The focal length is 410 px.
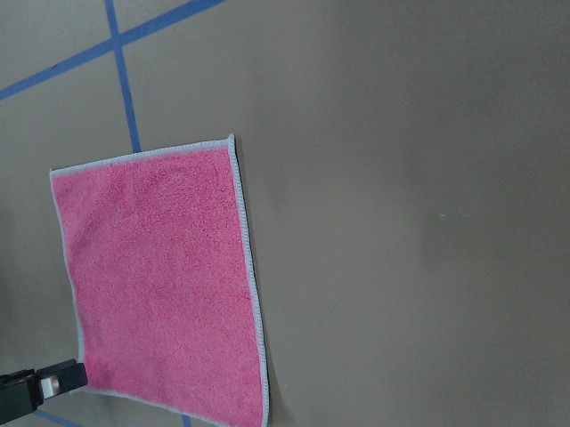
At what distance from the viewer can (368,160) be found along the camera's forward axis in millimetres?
255

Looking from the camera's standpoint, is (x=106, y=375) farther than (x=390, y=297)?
Yes

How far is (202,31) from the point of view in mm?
300

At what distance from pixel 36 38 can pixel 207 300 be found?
1.008 feet

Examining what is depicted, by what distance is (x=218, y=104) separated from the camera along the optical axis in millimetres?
304

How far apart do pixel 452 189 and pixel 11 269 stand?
1.708 ft

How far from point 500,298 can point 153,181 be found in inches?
10.68

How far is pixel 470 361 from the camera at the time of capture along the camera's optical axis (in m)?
0.245

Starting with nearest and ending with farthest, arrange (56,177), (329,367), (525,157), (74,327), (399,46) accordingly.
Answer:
1. (525,157)
2. (399,46)
3. (329,367)
4. (56,177)
5. (74,327)

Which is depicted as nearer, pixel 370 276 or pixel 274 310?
pixel 370 276

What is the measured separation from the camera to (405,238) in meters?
0.252

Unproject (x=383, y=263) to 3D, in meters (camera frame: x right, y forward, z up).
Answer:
(0.062, 0.262, -0.033)

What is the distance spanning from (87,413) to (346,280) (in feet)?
1.274

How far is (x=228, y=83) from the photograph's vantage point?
29.6cm

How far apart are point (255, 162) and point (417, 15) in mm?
139

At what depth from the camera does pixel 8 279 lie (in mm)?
516

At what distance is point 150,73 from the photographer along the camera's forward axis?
1.088 feet

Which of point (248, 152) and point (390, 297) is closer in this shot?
point (390, 297)

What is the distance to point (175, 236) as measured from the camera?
13.73 inches

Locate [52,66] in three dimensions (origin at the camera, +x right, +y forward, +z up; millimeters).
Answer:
(-223, 394, 140)

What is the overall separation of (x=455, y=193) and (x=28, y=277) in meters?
0.487

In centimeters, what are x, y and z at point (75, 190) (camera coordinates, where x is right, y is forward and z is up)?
(-21.0, 41.0, 2.1)

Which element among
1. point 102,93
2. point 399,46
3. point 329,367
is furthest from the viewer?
point 102,93
